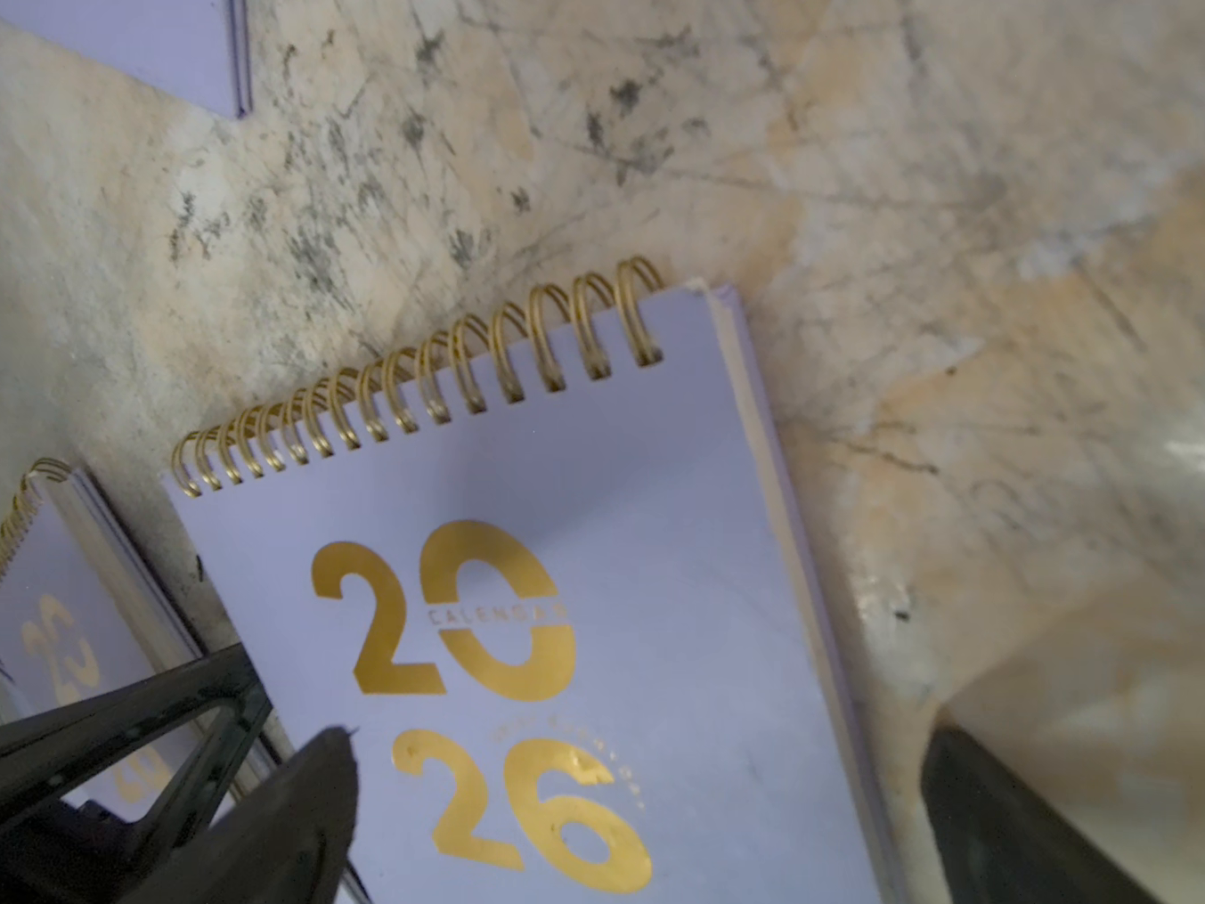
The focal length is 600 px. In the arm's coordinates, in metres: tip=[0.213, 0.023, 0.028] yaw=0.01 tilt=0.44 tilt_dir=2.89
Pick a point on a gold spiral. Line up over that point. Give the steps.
Gold spiral: pixel (409, 367)
Spot straight below the gripper: (675, 726)
Error right in the image ≈ -0.059 m
Error up in the image ≈ 0.052 m
Image right, in the arm's axes = (cos(yaw), sin(yaw)) = (cos(0.01), sin(0.01)) = (1.000, 0.010)
Image up, in the arm's axes = (-sin(yaw), cos(yaw)) = (-0.010, 1.000)
Move = error right × image right + error up × image up = -0.059 × (1.000, 0.010) + 0.052 × (-0.010, 1.000) = (-0.060, 0.051) m
Goal = tip + move = (0.213, 0.023) + (-0.060, 0.051) = (0.153, 0.074) m
Length of the move = √((-0.060)² + 0.051²) = 0.079 m
Lined up before moving (within 0.02 m)? 0.079 ≥ 0.02, so no
